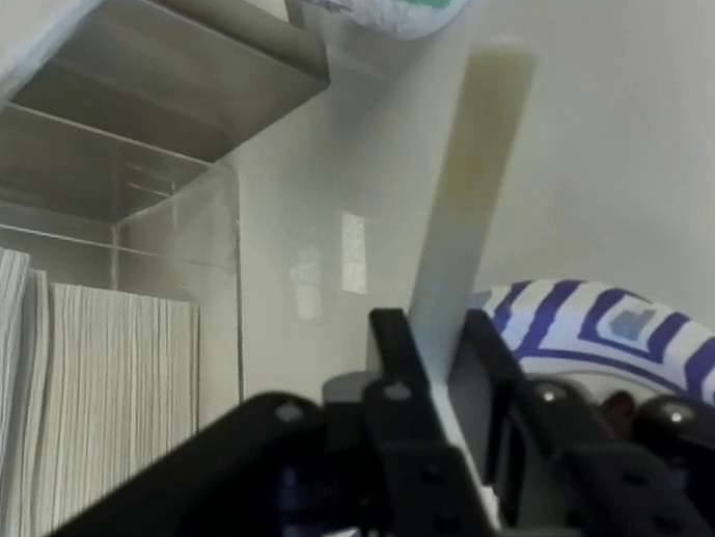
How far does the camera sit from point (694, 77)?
250mm

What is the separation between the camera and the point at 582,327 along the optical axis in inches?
8.80

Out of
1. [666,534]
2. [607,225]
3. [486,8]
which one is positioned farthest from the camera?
[486,8]

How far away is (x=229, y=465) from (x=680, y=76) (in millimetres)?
210

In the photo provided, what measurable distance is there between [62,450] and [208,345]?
0.094 meters

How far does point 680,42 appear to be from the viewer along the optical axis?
0.255 metres

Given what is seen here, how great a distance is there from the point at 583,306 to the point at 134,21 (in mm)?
198

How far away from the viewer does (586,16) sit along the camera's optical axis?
0.278m

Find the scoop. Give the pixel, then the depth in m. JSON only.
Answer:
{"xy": [473, 178], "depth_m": 0.143}

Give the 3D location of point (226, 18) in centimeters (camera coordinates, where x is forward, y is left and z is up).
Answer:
(31.5, 5.5, 10.4)

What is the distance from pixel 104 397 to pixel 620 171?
0.782 feet

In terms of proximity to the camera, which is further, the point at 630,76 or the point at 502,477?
the point at 630,76

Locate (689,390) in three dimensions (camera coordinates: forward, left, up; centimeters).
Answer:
(20.4, -8.5, -3.1)

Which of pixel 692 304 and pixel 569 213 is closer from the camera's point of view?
pixel 692 304

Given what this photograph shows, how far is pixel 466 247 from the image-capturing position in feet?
0.493

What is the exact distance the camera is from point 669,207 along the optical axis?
0.816 feet

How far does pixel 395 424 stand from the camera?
11.9cm

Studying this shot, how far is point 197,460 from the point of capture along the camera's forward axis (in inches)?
4.17
